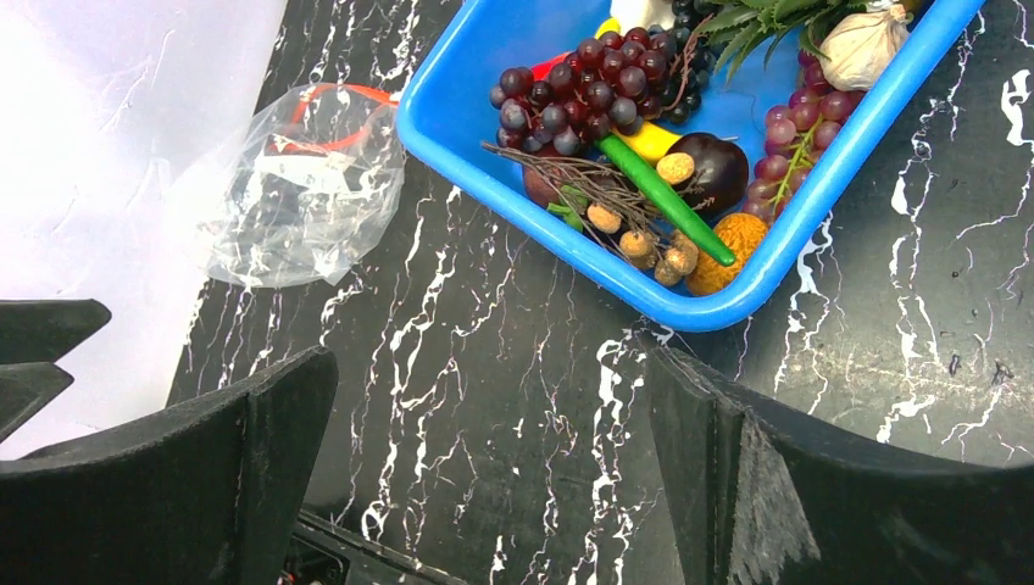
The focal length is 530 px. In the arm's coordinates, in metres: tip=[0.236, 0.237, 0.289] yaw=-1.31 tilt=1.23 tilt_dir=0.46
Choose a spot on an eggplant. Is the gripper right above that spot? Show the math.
Eggplant: pixel (723, 167)
Spot straight below the gripper: (687, 419)
Gap right in the image: about 0.053 m
Gap up in the image: about 0.159 m
Image right, in the arm's axes = (cos(yaw), sin(yaw)) = (cos(-1.31), sin(-1.31)) = (0.258, -0.966)
Image up, in the arm's axes = (-sin(yaw), cos(yaw)) = (0.966, 0.258)
Move = gap right * image right + gap up * image up = 0.053 * (0.258, -0.966) + 0.159 * (0.966, 0.258) = (0.167, -0.010) m
Target = tip + move = (0.236, 0.237) + (0.167, -0.010) = (0.403, 0.227) m
Length of the move = sqrt(0.167^2 + (-0.010)^2) = 0.167 m
Lined up (within 0.02 m)? 0.167 >= 0.02, so no
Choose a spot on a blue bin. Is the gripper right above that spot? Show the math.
Blue bin: pixel (504, 33)
Spot straight below the gripper: (687, 419)
Gap right in the image: about -0.092 m
Gap up in the image: about 0.304 m
Image right, in the arm's axes = (cos(yaw), sin(yaw)) = (cos(-1.31), sin(-1.31)) = (0.258, -0.966)
Image up, in the arm's axes = (-sin(yaw), cos(yaw)) = (0.966, 0.258)
Move = gap right * image right + gap up * image up = -0.092 * (0.258, -0.966) + 0.304 * (0.966, 0.258) = (0.270, 0.167) m
Target = tip + move = (0.236, 0.237) + (0.270, 0.167) = (0.506, 0.404) m
Length of the move = sqrt(0.270^2 + 0.167^2) = 0.317 m
Lined up (within 0.02 m)? 0.317 >= 0.02, so no
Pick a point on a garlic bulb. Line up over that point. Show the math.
Garlic bulb: pixel (863, 43)
Spot straight below the gripper: (687, 419)
Gap right in the image: about 0.141 m
Gap up in the image: about 0.205 m
Image right, in the arm's axes = (cos(yaw), sin(yaw)) = (cos(-1.31), sin(-1.31)) = (0.258, -0.966)
Image up, in the arm's axes = (-sin(yaw), cos(yaw)) = (0.966, 0.258)
Move = gap right * image right + gap up * image up = 0.141 * (0.258, -0.966) + 0.205 * (0.966, 0.258) = (0.234, -0.083) m
Target = tip + move = (0.236, 0.237) + (0.234, -0.083) = (0.470, 0.154) m
Length of the move = sqrt(0.234^2 + (-0.083)^2) = 0.248 m
Lined up before moving (within 0.02 m)? 0.248 >= 0.02, so no
